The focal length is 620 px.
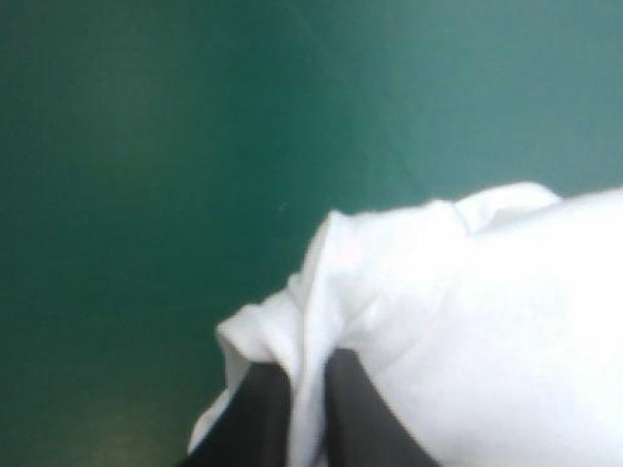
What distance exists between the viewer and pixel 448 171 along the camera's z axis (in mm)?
166

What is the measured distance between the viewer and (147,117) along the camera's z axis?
0.183 meters

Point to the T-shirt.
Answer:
(514,338)

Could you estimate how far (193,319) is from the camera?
0.167 metres

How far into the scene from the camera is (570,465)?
0.426 ft

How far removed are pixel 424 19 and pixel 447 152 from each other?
40 millimetres

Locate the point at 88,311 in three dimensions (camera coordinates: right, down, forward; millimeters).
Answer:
(-62, 22, 175)

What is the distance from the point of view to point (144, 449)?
16.3cm

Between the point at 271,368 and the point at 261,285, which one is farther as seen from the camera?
the point at 261,285

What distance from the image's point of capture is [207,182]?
176 mm

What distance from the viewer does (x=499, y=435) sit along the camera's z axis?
0.128 m

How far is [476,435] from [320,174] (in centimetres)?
7.8

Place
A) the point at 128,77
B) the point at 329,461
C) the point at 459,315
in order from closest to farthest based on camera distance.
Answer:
the point at 329,461 < the point at 459,315 < the point at 128,77

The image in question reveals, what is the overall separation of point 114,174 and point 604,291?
0.430 ft

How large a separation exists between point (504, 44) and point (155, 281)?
4.54 inches

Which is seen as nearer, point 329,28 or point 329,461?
point 329,461

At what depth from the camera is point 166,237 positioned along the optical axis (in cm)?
17.4

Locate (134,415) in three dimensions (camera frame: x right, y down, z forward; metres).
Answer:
(-0.046, 0.048, 0.165)
